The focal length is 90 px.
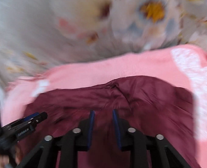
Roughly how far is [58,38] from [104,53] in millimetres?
158

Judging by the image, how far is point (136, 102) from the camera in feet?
0.55

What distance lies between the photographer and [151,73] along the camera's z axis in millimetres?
212

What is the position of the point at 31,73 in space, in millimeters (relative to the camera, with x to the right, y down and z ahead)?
(-400, -65, 413)

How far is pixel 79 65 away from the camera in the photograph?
34.3 centimetres

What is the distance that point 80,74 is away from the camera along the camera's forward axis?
30.8 centimetres

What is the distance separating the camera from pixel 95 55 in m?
0.31

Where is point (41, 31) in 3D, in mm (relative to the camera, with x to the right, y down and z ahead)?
(-192, -168, 211)

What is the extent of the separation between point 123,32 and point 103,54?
4.09 inches

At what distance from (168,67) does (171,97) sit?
10.2 cm

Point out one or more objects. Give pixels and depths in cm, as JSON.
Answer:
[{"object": "floral bedcover", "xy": [41, 32], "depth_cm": 21.7}]

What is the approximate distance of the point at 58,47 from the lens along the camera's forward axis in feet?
0.91

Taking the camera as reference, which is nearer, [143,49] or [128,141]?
[128,141]

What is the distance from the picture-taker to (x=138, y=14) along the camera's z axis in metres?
0.17

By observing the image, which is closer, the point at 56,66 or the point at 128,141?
the point at 128,141

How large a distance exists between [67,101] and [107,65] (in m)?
0.15

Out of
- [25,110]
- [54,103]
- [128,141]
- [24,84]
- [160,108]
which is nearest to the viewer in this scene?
[128,141]

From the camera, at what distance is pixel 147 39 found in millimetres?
232
